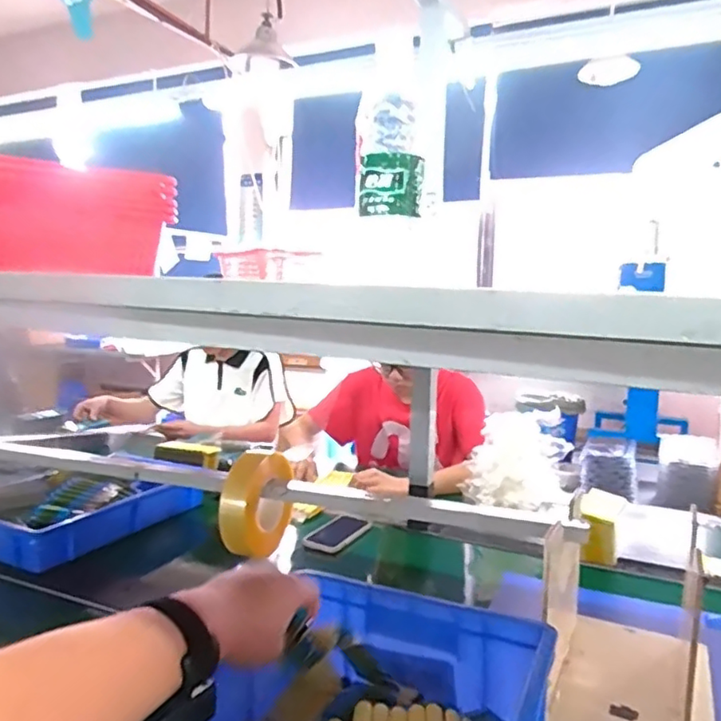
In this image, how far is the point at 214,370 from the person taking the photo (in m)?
2.136

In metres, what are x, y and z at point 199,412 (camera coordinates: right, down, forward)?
(-0.579, 0.188, 2.162)

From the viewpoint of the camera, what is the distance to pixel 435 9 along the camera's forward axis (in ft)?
3.812

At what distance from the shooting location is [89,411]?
6.023 ft

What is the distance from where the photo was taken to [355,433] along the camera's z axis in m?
1.773

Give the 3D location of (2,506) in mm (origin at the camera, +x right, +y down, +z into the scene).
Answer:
(-671, 274, 1125)

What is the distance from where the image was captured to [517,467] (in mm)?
1313

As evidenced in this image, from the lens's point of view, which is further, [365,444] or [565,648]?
[365,444]

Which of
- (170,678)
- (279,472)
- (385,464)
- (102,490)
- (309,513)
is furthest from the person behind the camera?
(385,464)

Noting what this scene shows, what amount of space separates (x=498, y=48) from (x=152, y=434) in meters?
1.381

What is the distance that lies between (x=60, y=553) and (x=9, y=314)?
78.8 centimetres

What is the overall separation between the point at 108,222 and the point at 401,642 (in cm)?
51.6

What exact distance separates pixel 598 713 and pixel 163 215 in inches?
27.65

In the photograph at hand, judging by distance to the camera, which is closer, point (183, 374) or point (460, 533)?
point (460, 533)

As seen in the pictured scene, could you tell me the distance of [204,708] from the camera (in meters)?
0.456

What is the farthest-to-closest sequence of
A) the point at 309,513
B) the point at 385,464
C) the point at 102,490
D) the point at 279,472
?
the point at 385,464
the point at 309,513
the point at 102,490
the point at 279,472

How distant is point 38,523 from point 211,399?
112.6cm

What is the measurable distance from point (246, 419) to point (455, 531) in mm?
1054

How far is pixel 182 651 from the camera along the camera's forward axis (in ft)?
1.370

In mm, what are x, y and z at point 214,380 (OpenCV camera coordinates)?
(-520, 70, 2143)

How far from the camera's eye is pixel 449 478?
141.7 centimetres

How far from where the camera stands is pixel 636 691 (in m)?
0.716
